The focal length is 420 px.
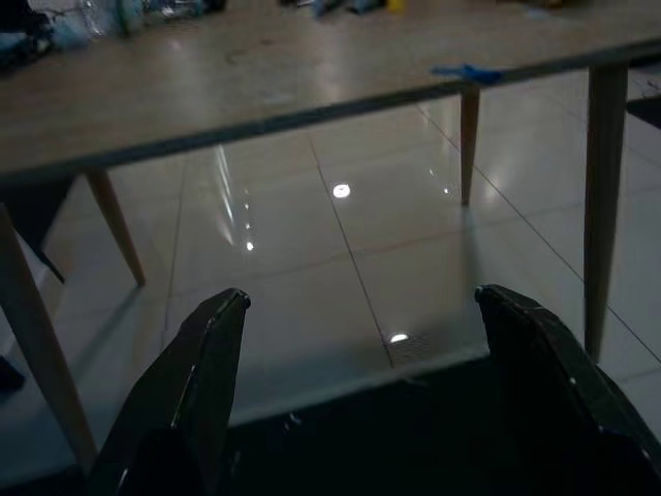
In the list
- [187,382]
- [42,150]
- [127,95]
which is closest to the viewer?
[187,382]

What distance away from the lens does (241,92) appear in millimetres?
456

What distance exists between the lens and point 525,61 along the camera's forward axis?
1.358ft

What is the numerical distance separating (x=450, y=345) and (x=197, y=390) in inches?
37.50

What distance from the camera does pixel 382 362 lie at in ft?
3.108

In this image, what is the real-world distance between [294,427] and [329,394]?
0.099 metres

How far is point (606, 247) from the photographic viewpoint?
2.295 ft

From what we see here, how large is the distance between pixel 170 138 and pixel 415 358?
73.1 cm

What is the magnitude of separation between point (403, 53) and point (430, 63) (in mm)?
54

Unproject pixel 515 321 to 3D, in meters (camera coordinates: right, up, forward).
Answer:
(0.038, -0.016, 0.089)

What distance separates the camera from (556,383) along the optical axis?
0.076 meters

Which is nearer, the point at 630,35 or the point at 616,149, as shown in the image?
the point at 630,35

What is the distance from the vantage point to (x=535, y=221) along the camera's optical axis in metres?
1.245

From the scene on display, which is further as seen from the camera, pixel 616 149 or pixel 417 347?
pixel 417 347

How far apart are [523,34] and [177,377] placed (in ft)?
1.759

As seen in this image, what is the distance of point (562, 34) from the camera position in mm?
458

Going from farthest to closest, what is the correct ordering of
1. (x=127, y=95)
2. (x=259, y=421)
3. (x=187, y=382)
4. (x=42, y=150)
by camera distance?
1. (x=259, y=421)
2. (x=127, y=95)
3. (x=42, y=150)
4. (x=187, y=382)

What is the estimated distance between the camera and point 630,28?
1.452 feet

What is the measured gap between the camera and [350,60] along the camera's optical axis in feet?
1.612

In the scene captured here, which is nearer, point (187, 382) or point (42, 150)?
point (187, 382)

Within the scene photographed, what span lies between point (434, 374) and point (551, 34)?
26.59 inches

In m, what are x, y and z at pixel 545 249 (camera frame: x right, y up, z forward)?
(0.578, -0.007, 1.152)

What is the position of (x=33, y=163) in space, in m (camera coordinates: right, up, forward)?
(-0.278, 0.077, 0.390)
